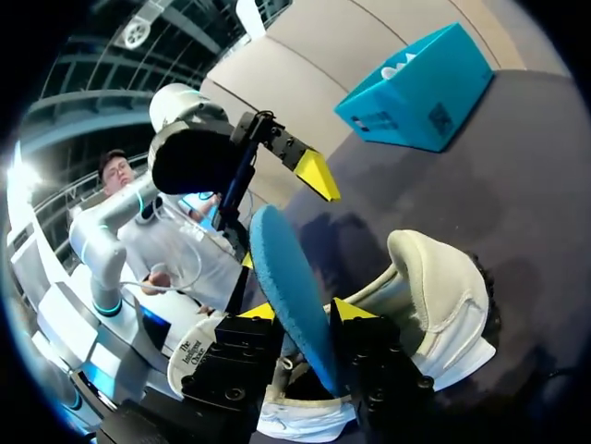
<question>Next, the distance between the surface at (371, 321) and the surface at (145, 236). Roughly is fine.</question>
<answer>approx. 91 cm</answer>
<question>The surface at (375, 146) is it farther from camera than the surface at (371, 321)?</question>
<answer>yes</answer>
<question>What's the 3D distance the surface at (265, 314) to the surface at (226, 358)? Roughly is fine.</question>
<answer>approx. 4 cm</answer>
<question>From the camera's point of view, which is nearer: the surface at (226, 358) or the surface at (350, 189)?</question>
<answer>the surface at (226, 358)</answer>
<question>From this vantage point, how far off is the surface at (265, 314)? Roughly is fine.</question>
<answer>approx. 10 cm</answer>
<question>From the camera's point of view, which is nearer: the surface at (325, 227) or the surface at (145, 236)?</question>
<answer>the surface at (325, 227)</answer>
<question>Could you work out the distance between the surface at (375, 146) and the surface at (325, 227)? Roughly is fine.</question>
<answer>approx. 26 cm</answer>
